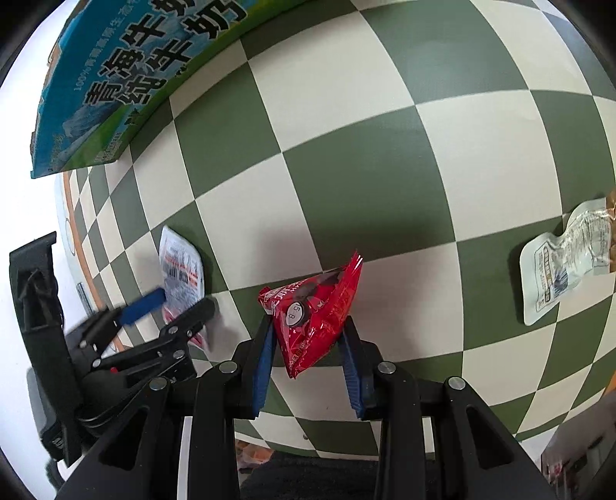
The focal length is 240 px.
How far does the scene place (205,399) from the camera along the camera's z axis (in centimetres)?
5.7

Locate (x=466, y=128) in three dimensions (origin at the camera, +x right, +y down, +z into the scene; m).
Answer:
(0.092, -0.076, 0.097)

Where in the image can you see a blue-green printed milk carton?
(127, 77)

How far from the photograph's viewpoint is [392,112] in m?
0.111

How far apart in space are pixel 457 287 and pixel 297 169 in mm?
127

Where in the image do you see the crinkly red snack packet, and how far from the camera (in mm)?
[319,312], 102 mm

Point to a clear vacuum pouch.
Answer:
(562, 262)

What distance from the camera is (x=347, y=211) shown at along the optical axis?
14.0 centimetres

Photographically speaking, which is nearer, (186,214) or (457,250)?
(457,250)

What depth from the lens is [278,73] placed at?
0.122 m

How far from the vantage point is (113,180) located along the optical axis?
216mm

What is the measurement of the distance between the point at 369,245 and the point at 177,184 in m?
0.165

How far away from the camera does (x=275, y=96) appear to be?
0.425 feet

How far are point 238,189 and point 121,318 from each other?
152 millimetres

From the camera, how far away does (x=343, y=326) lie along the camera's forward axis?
0.105m

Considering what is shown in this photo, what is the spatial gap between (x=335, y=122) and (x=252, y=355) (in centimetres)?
13.1

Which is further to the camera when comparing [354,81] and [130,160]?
[130,160]

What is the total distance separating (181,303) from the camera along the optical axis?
0.680 ft

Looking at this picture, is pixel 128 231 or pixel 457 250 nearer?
pixel 457 250

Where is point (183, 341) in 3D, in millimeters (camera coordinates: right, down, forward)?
(-80, 53, 134)
